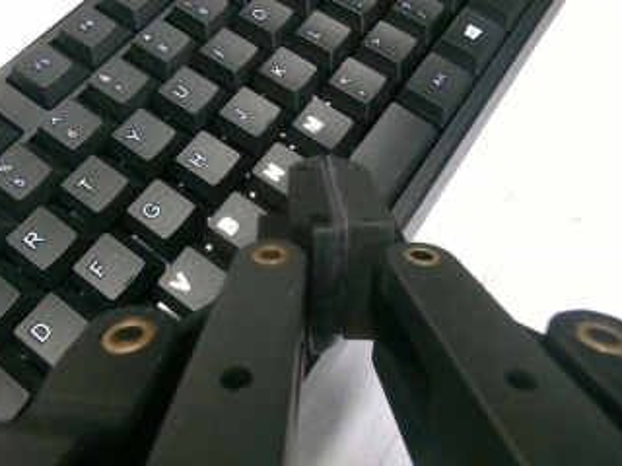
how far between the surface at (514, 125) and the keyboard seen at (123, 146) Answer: 127 millimetres.
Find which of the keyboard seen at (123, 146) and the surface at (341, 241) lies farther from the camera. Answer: The keyboard seen at (123, 146).
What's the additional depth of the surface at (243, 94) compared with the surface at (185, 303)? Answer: 22 millimetres.
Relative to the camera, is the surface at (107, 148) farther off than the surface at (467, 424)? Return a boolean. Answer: True
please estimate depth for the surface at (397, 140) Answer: 121 millimetres.
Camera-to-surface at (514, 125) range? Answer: 148 millimetres.
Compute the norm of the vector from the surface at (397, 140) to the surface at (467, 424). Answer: 85 millimetres.
